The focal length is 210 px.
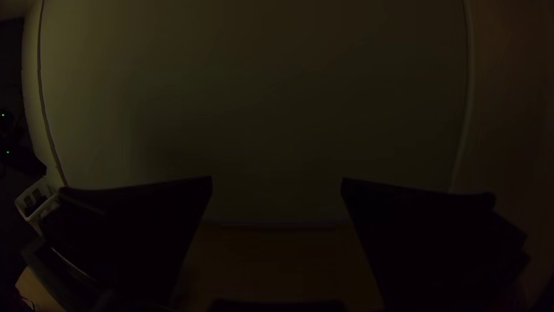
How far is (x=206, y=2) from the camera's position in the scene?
1.187 feet

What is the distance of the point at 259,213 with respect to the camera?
0.599 m

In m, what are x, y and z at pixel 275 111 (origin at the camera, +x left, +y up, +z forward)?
(0.003, 0.102, 0.470)

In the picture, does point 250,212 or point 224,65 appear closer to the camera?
point 224,65

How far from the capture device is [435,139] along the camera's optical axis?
1.553ft

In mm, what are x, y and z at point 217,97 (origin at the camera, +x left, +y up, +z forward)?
(141, 137, 462)

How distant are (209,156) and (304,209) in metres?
0.301

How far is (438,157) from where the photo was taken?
49.6 cm

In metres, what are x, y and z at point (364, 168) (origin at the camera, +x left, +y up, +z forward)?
(-0.231, -0.039, 0.519)

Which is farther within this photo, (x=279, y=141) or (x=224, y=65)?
(x=279, y=141)

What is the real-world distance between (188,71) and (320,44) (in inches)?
12.50

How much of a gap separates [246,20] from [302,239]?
0.571 metres

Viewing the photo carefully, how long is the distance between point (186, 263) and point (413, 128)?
0.702 metres

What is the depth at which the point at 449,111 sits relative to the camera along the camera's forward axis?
436 mm

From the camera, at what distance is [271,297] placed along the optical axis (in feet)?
1.250

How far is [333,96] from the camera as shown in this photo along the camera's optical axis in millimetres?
446

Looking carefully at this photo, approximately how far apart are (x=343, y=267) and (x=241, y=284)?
0.244 m

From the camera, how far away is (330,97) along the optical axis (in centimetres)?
44.8

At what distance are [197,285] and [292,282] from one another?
0.224 metres

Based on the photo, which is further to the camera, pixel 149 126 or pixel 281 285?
pixel 149 126

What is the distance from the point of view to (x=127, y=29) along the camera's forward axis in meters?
0.386
